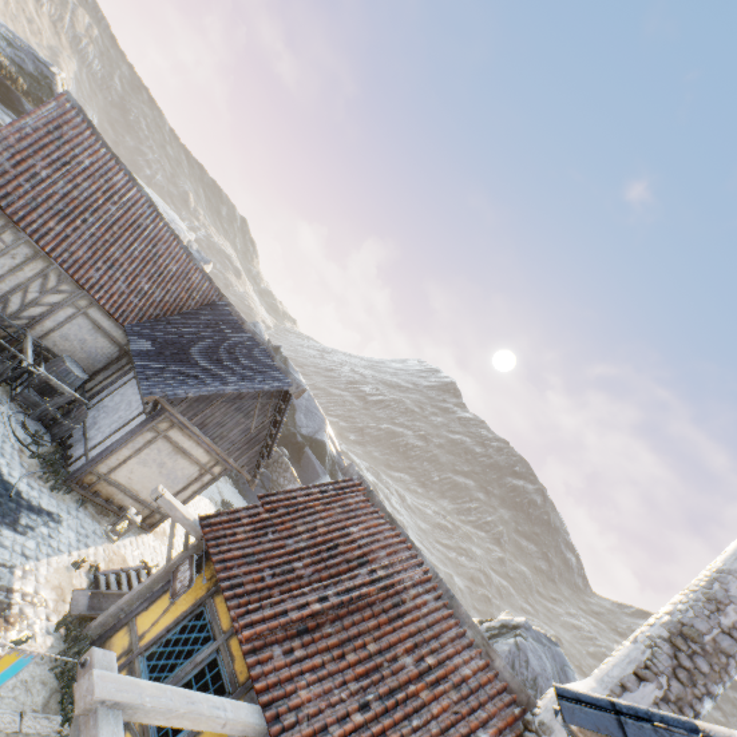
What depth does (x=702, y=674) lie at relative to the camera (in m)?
5.84

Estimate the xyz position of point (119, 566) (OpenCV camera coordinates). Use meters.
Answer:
(-6.01, 4.79, 10.19)

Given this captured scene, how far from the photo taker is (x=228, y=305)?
16.9m

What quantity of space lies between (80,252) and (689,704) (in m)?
16.3

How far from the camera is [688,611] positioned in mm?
6347

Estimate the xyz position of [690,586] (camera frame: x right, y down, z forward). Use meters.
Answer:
(5.05, 3.43, 6.70)

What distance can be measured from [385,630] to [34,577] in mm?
6531

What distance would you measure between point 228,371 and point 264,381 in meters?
1.11

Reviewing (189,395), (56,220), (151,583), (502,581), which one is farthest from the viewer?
(502,581)

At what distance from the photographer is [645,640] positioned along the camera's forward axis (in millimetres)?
6333

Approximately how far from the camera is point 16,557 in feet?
25.5

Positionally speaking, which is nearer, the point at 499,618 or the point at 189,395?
the point at 189,395

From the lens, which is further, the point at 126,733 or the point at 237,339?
the point at 237,339

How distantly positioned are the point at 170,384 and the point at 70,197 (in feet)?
21.1

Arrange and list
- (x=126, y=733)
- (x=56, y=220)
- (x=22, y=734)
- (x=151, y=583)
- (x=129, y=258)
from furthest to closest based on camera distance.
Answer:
(x=129, y=258) → (x=56, y=220) → (x=151, y=583) → (x=126, y=733) → (x=22, y=734)

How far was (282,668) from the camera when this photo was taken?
6.10 meters

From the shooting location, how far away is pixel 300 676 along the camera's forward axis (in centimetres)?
610

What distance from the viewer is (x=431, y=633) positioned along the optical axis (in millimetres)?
7181

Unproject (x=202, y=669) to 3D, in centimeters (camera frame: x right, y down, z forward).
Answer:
(-260, 471, 658)

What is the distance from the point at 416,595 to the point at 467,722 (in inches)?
78.3

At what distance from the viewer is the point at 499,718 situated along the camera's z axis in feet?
20.5

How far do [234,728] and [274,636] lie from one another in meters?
1.53

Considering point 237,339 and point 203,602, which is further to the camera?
point 237,339
